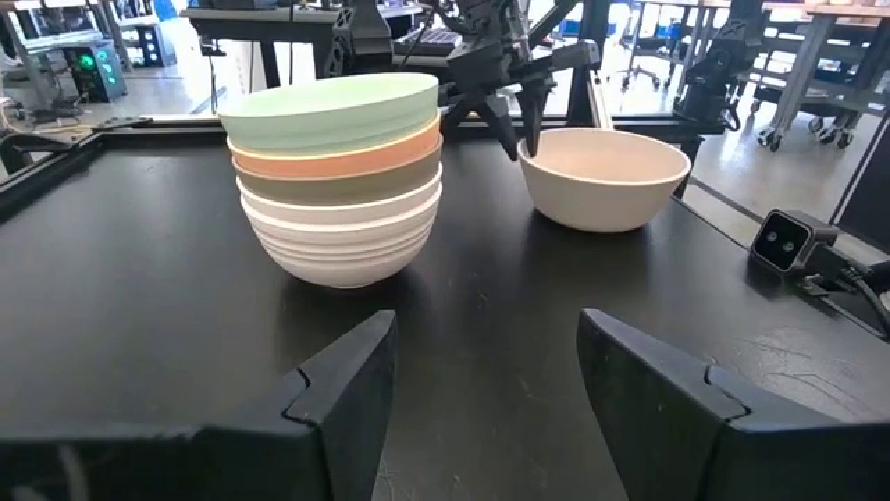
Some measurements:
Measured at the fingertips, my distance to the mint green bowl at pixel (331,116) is eight inches.
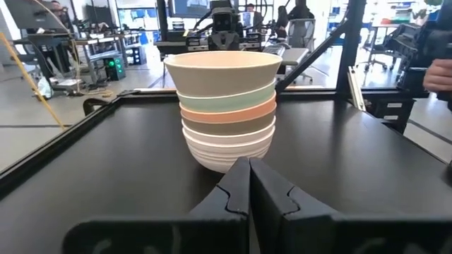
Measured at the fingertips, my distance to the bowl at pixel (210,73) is seven inches.
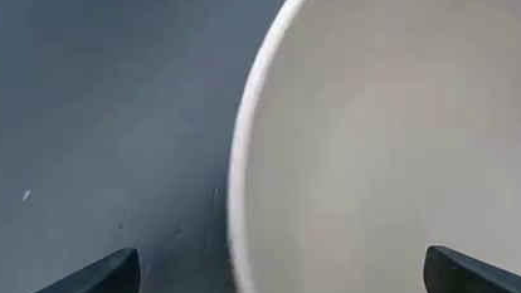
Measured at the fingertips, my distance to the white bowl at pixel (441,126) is four inches.
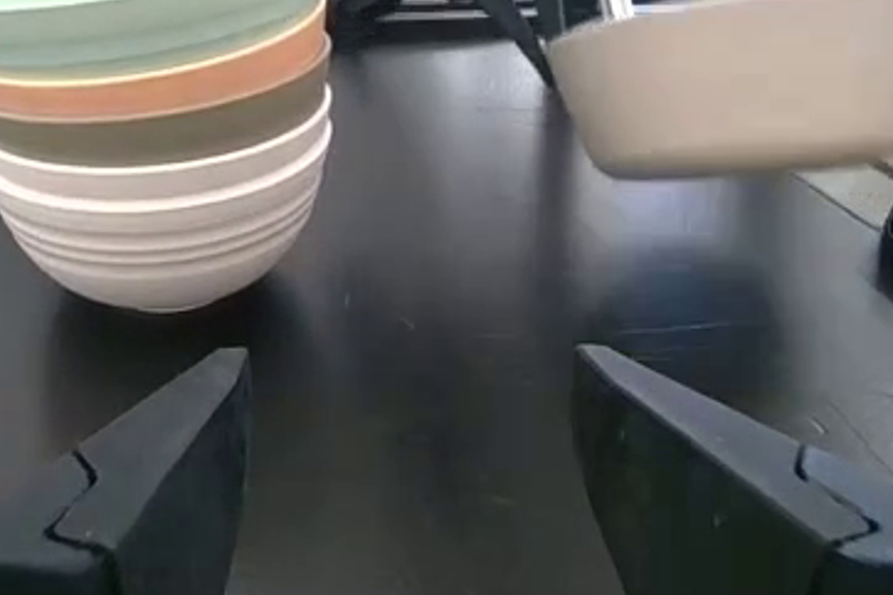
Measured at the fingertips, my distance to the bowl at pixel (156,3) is eight inches.
